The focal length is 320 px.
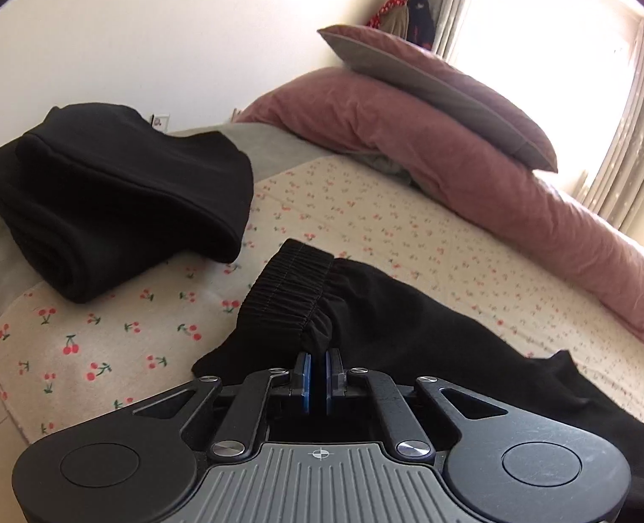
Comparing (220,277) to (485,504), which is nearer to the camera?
(485,504)

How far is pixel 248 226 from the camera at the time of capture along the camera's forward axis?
0.338 m

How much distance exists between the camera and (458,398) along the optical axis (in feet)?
0.267

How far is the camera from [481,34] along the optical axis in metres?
1.734

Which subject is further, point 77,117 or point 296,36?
point 296,36

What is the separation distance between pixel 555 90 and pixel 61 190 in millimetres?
2829

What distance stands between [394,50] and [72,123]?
0.688 meters

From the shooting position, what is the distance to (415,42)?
1846 millimetres

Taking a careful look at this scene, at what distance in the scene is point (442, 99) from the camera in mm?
654

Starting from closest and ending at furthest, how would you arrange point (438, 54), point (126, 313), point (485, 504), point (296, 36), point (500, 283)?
point (485, 504) → point (126, 313) → point (500, 283) → point (296, 36) → point (438, 54)

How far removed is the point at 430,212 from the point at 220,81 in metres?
1.122

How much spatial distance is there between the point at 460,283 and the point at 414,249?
0.079 meters

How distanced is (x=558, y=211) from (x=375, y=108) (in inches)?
18.55

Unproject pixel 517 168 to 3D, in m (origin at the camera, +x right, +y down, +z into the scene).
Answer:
(0.439, -0.218, 0.594)

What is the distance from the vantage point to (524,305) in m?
0.415

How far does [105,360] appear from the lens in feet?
0.531

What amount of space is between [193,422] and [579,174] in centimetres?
283.7

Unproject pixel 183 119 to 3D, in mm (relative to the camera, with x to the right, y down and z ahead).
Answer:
(-567, -595, 1122)

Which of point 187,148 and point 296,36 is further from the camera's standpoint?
point 296,36

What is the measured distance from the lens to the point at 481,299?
381 millimetres

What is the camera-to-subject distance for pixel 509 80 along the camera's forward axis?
1.842 meters

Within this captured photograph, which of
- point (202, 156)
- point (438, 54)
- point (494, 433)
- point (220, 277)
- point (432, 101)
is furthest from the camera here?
point (438, 54)

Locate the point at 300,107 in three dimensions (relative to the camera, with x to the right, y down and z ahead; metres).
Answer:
(-0.051, -0.360, 0.673)
